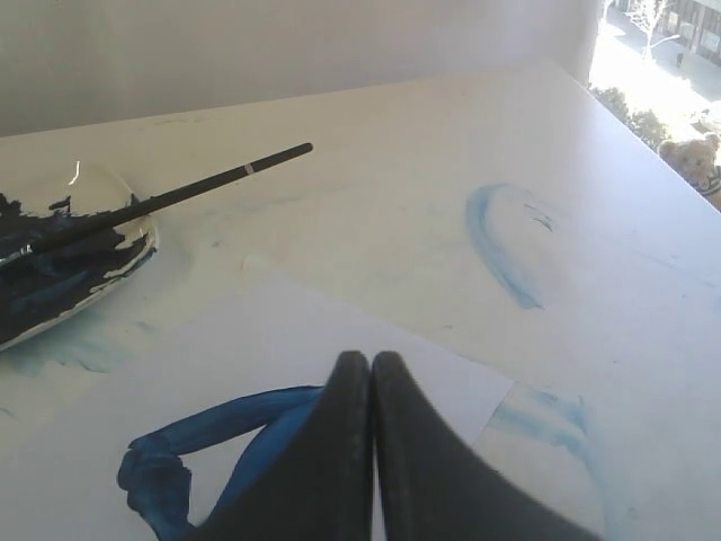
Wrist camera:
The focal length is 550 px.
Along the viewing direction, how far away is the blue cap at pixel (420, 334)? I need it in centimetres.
I don't see the blue cap anywhere in the frame.
What's the z-distance of the paper at pixel (259, 338) from the camera? I need it in centimetres.
36.3 cm
Distance of the black brush at pixel (168, 202) from the lens? I need it in centimetres.
46.8 cm
Measure the straight-line distance from point (607, 171) to point (282, 135). I need it in centimetres.
33.6 cm
Between point (404, 452) and point (585, 149), which is at greater depth?
point (585, 149)
